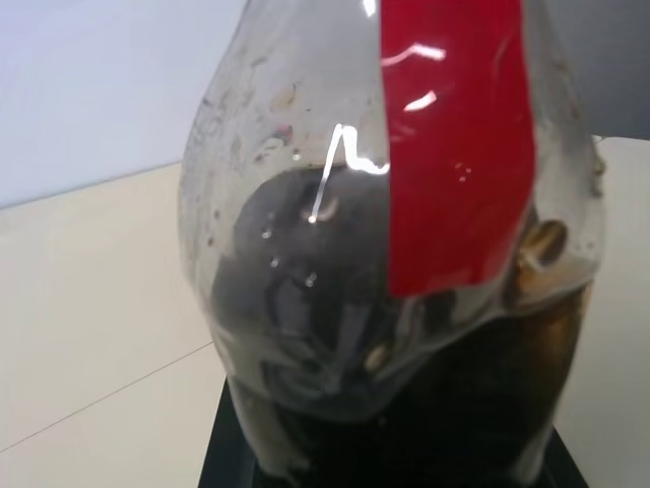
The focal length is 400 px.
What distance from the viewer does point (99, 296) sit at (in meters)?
0.30

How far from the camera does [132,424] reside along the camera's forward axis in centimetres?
19.5

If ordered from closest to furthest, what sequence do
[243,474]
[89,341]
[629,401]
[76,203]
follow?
[243,474] < [629,401] < [89,341] < [76,203]

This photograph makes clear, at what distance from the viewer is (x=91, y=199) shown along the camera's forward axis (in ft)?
1.56

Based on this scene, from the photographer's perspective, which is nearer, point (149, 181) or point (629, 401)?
point (629, 401)

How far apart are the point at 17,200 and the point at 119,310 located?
0.34m

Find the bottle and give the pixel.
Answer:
[407,255]

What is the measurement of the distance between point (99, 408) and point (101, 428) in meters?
0.01

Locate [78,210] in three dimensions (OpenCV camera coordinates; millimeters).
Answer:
(-280, -40, 451)

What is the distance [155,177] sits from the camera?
20.96 inches

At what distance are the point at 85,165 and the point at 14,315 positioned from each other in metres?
0.30

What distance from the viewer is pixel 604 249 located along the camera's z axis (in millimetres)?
238

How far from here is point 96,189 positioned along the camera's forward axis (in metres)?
0.51

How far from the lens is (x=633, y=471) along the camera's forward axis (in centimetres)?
15.4

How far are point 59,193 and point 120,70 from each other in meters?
0.18

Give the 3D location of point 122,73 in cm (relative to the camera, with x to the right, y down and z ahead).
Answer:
(-26.1, -22.3, 51.0)

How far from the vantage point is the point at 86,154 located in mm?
522

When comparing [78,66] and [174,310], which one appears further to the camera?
[78,66]
